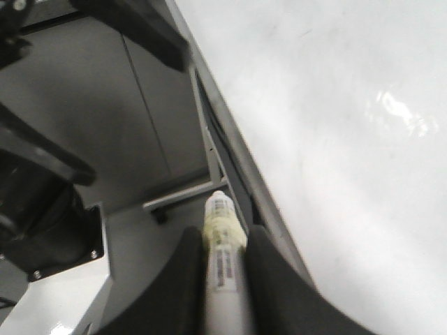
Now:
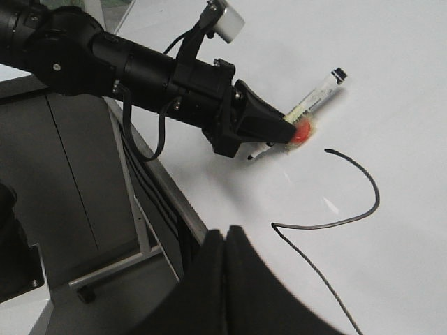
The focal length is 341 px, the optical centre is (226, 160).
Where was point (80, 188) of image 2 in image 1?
[151, 117]
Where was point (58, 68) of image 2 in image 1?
moved
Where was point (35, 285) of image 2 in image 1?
[94, 257]
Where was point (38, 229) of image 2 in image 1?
[113, 154]
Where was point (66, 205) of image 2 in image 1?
[137, 133]
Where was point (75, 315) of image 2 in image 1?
[149, 233]
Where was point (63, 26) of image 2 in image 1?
moved
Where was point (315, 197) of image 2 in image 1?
out of view
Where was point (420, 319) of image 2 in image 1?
out of view
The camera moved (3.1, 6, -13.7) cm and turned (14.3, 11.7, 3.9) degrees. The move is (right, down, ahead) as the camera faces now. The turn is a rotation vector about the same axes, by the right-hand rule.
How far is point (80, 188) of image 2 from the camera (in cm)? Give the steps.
In image 1: (151, 117)
Lens distortion: small
Without the rotation = (151, 117) rotated by (-14.3, -11.7, -3.9) degrees = (73, 211)
Shift in y = 211 - 188 = 23 px
Pixels from centre = 211 - 160 = 51 px
Depth = (focal length × move down - pixels from centre × move ahead) / shift = (341 × 6 - 51 × (-13.7)) / 23 = (2046 - (-698.7)) / 23 = 2744.7 / 23 = 119.3 cm
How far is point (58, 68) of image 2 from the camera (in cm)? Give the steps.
In image 1: it moved, so can't triangulate
Estimated depth ≈ 28.0 cm
